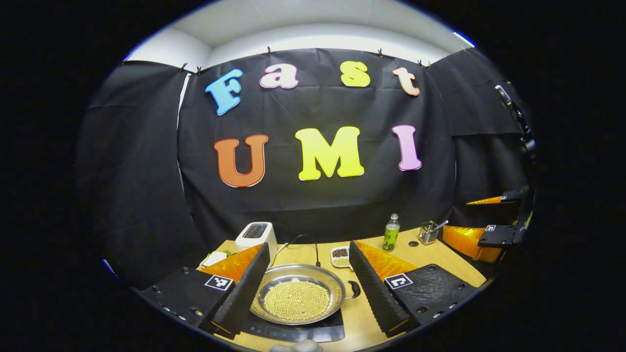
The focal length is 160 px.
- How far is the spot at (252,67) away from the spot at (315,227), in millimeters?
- 1181 millimeters.
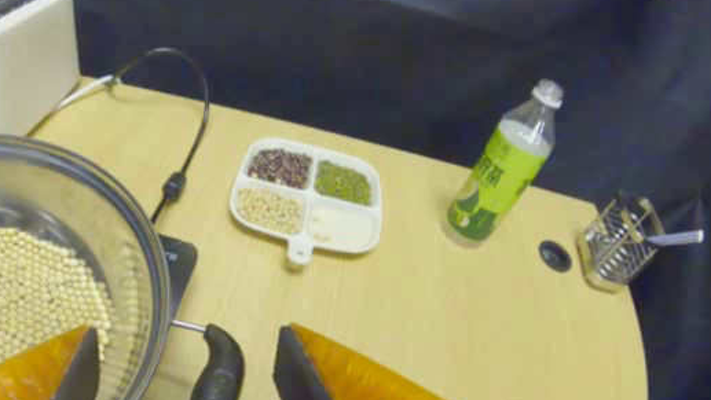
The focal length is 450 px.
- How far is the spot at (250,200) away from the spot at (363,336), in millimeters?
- 166 millimeters.
